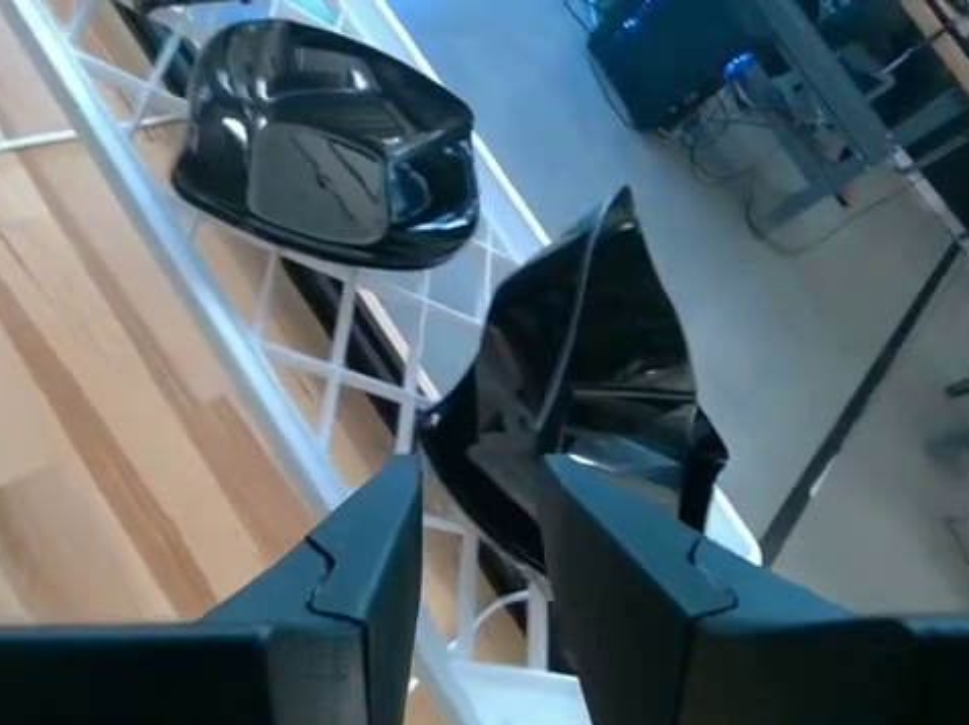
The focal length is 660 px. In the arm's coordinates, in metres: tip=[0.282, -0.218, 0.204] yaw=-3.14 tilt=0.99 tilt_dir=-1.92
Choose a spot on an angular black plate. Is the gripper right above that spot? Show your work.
Angular black plate: at (579, 376)
Where the gripper would land: (205, 643)
Offset right in the picture ≈ 0.043 m
Offset up in the picture ≈ 0.042 m
Picture right, in the arm's axes = (cos(yaw), sin(yaw)) = (cos(-3.14), sin(-3.14)) = (-1.000, -0.002)
Picture up, in the arm's axes = (-sin(yaw), cos(yaw)) = (0.002, -1.000)
Move = offset right × picture right + offset up × picture up = 0.043 × (-1.000, -0.002) + 0.042 × (0.002, -1.000) = (-0.043, -0.042) m
New position = tip + move = (0.282, -0.218) + (-0.043, -0.042) = (0.239, -0.260) m
Distance to move = √((-0.043)² + (-0.042)²) = 0.060 m
Lined up (within 0.02 m)? 0.060 ≥ 0.02, so no
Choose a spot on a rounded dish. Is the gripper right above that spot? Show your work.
Rounded dish: at (324, 151)
Where the gripper would land: (205, 643)
Offset right in the picture ≈ -0.024 m (as if seen from straight overhead; perspective puts the point's pixel right of the landing spot)
Offset up in the picture ≈ 0.108 m
Picture right, in the arm's axes = (cos(yaw), sin(yaw)) = (cos(-3.14), sin(-3.14)) = (-1.000, -0.002)
Picture up, in the arm's axes = (-sin(yaw), cos(yaw)) = (0.002, -1.000)
Move = offset right × picture right + offset up × picture up = -0.024 × (-1.000, -0.002) + 0.108 × (0.002, -1.000) = (0.024, -0.108) m
New position = tip + move = (0.282, -0.218) + (0.024, -0.108) = (0.306, -0.326) m
Distance to move = √(0.024² + (-0.108)²) = 0.111 m
Lined up (within 0.02 m)? 0.111 ≥ 0.02, so no
